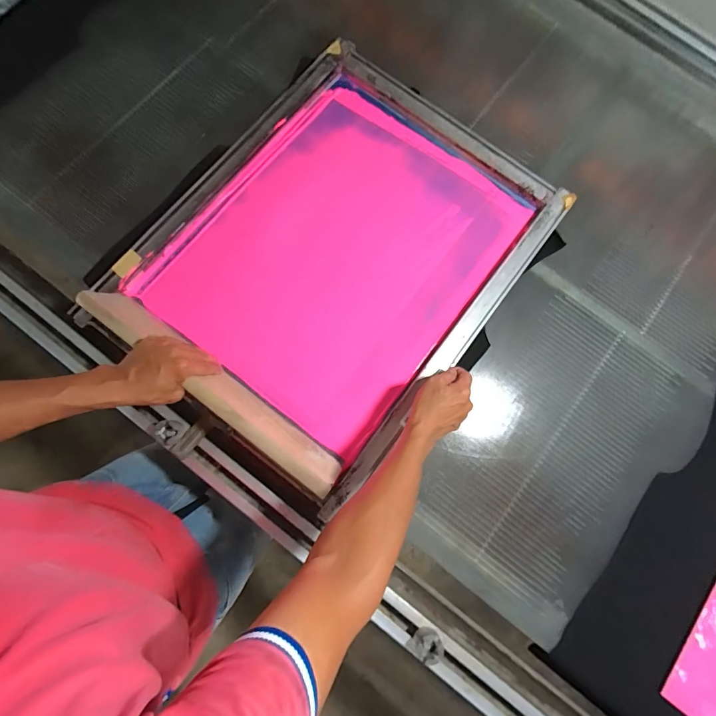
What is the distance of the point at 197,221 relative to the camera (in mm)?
661

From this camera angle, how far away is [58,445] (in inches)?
46.28

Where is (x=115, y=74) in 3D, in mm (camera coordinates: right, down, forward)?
(-449, -526, 699)

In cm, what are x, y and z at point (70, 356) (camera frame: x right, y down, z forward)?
(-45.7, -0.3, 60.0)

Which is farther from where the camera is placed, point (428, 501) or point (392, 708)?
point (392, 708)

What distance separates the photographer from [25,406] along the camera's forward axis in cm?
41.3

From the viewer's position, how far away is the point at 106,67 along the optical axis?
2.302 ft

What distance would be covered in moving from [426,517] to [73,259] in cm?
74.6

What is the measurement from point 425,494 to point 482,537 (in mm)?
113

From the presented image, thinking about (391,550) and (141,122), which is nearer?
(391,550)

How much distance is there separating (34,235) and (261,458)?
0.555m

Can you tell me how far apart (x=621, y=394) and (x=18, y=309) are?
1018mm

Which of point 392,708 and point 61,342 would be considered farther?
point 392,708

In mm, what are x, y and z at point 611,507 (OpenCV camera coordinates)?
(419, 247, 625)

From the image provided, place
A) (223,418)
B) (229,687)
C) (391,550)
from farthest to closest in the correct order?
(223,418) > (391,550) > (229,687)

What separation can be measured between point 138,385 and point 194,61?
0.621 m

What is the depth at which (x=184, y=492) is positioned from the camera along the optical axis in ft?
2.078

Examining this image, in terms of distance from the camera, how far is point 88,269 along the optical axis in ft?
2.167

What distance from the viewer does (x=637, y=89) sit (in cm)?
78.2

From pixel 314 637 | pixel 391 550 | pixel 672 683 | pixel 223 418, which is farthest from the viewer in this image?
pixel 672 683

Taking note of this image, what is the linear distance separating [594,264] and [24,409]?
883 mm

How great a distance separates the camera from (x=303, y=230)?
2.493ft

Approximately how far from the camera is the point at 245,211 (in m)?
0.712
